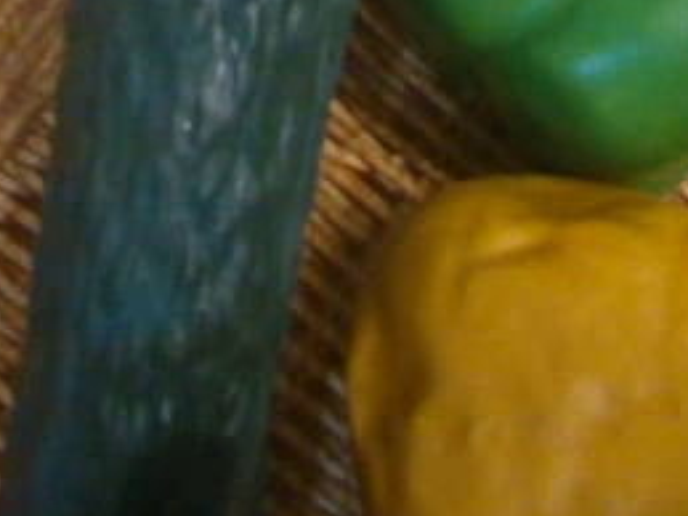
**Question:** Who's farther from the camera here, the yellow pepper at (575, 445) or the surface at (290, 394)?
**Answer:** The surface at (290, 394), by depth.

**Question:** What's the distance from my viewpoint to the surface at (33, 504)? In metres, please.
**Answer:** The depth is 0.191 m.

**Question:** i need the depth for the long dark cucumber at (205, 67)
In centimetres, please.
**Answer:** Roughly 18.7 cm.

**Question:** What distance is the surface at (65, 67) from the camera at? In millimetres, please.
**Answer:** That's 196 mm.

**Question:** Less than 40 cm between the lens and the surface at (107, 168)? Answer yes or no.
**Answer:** yes

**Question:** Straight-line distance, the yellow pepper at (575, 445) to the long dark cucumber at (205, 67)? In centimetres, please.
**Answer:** Just about 6.3 cm.

